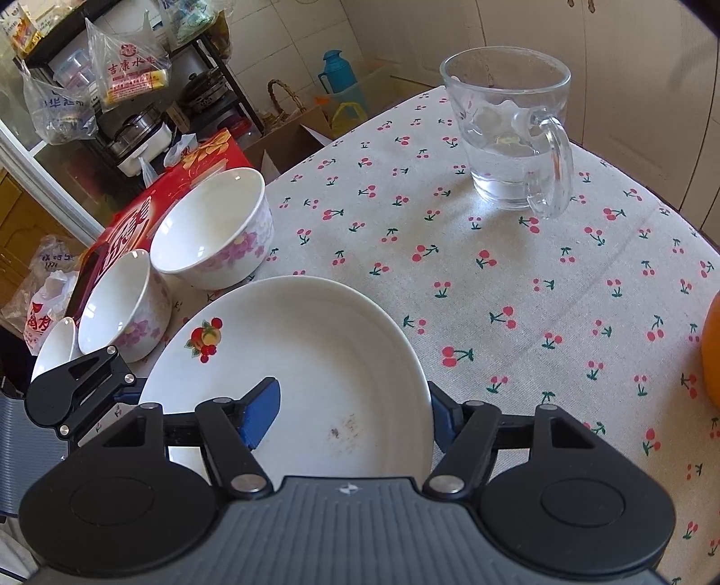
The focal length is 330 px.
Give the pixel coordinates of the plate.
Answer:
(315, 360)

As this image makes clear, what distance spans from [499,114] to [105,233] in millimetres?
695

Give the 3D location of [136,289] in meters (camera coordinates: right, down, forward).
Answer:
(-0.207, -0.020, 0.278)

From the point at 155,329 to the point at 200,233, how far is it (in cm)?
9.4

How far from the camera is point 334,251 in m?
0.24

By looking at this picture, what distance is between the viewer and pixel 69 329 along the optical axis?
0.872 feet

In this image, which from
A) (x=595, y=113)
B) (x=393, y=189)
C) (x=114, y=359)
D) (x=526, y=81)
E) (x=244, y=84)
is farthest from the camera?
(x=244, y=84)

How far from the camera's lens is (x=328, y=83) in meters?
1.28

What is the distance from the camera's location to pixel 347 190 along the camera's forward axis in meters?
0.27

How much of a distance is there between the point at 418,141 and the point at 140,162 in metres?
1.10

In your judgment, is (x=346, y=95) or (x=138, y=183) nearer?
(x=138, y=183)

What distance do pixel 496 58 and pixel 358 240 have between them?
16.6 cm

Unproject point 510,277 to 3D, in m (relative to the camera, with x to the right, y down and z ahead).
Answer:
(0.096, -0.019, 0.185)

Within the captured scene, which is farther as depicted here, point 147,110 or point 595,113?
point 147,110

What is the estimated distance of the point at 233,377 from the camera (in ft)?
0.59

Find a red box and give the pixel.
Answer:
(171, 198)

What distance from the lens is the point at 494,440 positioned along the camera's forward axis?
80 mm

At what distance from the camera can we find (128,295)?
282 mm

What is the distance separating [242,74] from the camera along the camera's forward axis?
121.6cm
